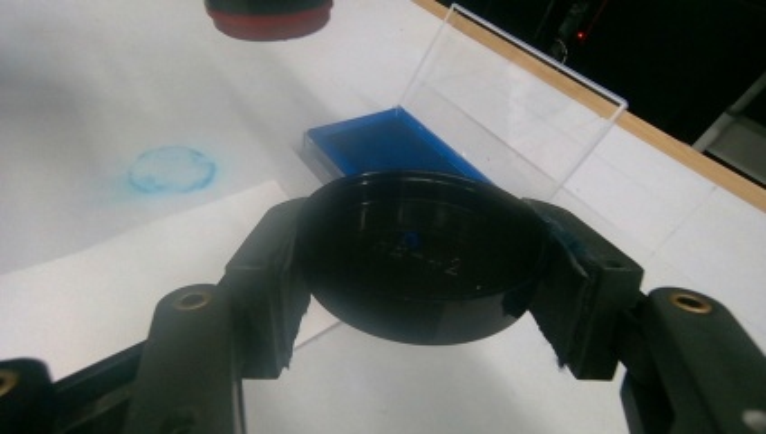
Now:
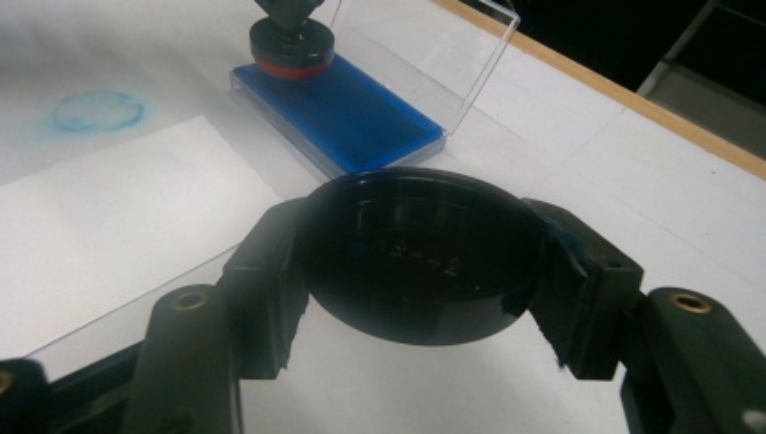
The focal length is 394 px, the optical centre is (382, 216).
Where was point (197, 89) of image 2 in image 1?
[269, 148]
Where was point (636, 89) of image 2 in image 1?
[697, 142]
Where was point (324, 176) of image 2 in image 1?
hidden
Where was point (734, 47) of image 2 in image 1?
out of view
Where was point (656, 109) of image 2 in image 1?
[748, 185]
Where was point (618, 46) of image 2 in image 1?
[677, 95]
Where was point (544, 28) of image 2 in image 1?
[597, 72]
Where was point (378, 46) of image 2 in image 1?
[455, 110]
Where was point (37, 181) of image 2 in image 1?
[108, 250]
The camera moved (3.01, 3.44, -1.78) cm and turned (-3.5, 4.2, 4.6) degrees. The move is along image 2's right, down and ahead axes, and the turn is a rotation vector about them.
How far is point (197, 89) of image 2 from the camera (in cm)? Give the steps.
Same point in image 1: (269, 148)
Lens distortion: small
Corrected for the turn = (269, 148) rotated by (3.5, -4.2, -4.6) degrees = (229, 132)
Parallax in y = 132 − 89 = 43 px
Pixels from centre = 132 − 216 = -84 px
Depth = (focal length × move down − pixels from centre × move ahead) / parallax = (394 × 3.44 − (-84) × (-1.78)) / 43 = (1355.36 − 149.52) / 43 = 1205.84 / 43 = 28.0 cm
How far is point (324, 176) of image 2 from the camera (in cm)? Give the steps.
Same point in image 1: hidden, so can't triangulate
Depth ≈ 24.3 cm
